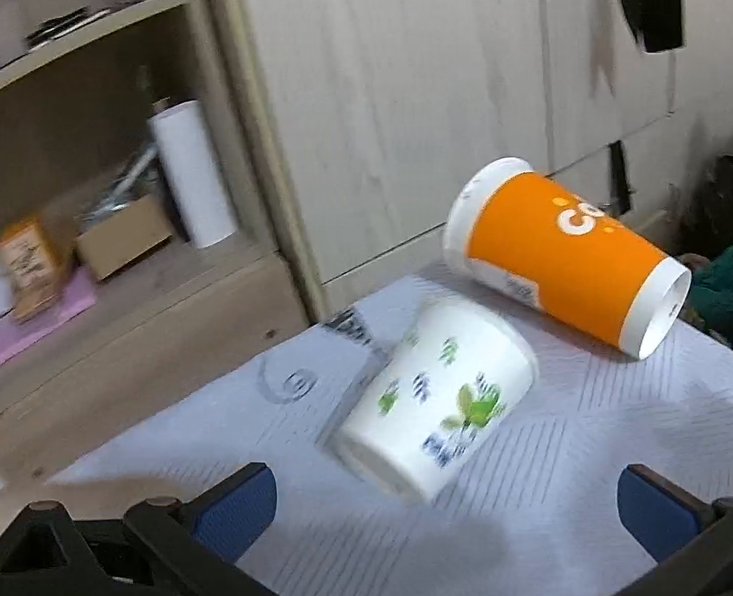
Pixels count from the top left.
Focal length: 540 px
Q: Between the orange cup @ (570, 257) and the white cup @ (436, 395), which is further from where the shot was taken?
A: The orange cup
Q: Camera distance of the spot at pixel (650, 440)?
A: Approximately 24.0 centimeters
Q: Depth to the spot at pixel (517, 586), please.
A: Approximately 20.0 centimeters
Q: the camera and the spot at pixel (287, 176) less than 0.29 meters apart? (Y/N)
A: N
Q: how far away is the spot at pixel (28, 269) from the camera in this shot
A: Approximately 65.4 centimeters
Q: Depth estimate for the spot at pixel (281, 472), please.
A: Approximately 27.5 centimeters
